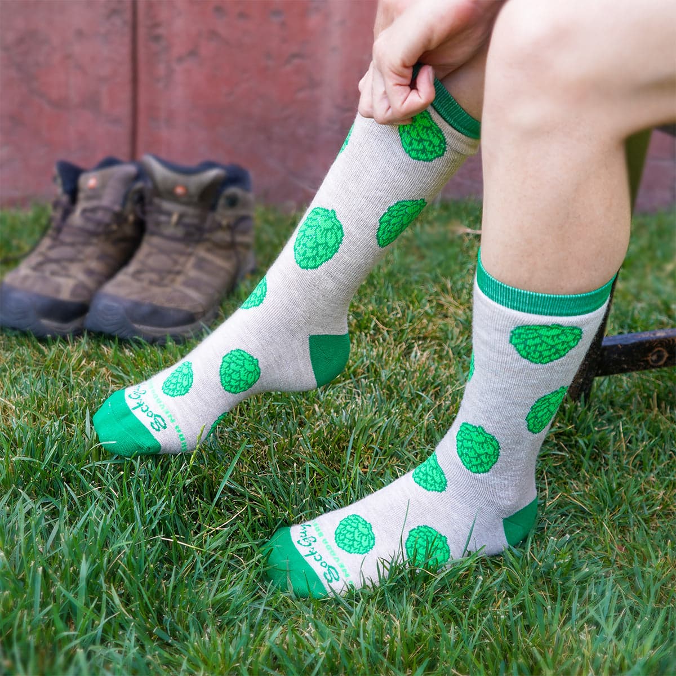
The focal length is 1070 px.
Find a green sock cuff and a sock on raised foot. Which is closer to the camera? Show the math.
Green sock cuff: at (540, 299), depth ≈ 70.7 cm
Sock on raised foot: at (298, 288), depth ≈ 81.4 cm
Depths: 70.7 < 81.4
Closer: green sock cuff
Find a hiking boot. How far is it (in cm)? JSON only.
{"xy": [180, 253], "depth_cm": 120.7}
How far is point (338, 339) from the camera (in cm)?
86.3
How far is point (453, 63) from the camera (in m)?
0.752
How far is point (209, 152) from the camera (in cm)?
155.0
